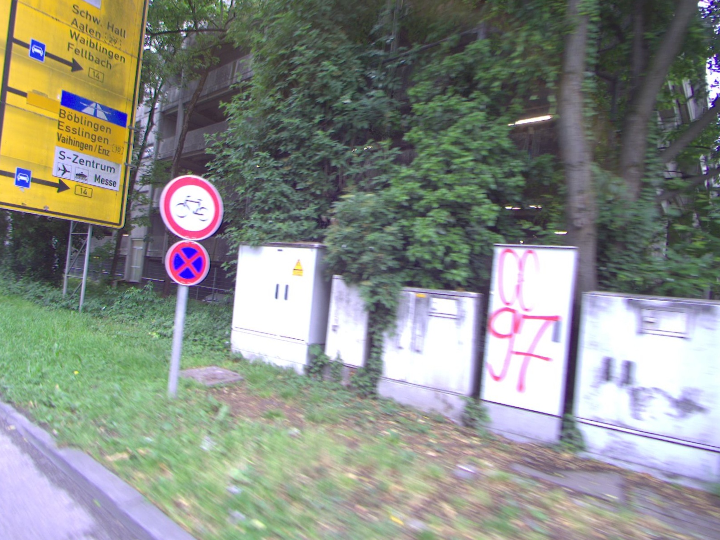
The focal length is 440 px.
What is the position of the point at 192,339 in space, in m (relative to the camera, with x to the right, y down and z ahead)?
(-2.76, 1.10, 7.20)

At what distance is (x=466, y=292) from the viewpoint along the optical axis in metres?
5.00

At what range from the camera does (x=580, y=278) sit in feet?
16.5

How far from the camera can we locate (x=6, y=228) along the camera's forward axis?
617 inches

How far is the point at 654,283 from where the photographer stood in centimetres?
520

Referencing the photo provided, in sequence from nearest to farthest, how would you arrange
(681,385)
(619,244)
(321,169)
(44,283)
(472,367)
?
(681,385) → (472,367) → (619,244) → (321,169) → (44,283)

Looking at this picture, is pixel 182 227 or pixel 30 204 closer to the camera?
pixel 182 227

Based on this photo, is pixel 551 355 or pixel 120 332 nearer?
pixel 551 355

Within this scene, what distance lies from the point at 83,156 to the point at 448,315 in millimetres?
9129

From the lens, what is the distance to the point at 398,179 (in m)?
6.80

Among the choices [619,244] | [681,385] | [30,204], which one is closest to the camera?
[681,385]

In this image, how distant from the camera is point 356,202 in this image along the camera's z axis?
5586 millimetres

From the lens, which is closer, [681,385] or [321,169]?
[681,385]

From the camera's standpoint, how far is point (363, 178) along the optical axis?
633 cm

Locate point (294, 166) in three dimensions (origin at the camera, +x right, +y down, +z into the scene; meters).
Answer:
(-1.04, -1.56, 7.02)

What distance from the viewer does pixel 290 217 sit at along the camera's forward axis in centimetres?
703

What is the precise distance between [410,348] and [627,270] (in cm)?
266

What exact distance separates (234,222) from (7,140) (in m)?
5.03

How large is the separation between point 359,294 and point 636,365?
3023 millimetres

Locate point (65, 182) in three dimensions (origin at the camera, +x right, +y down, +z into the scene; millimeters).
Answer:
(-6454, -1854, 9546)

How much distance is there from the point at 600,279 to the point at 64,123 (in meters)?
10.6

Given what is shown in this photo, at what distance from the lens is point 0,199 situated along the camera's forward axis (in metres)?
8.65

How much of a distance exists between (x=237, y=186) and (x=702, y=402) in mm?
6745
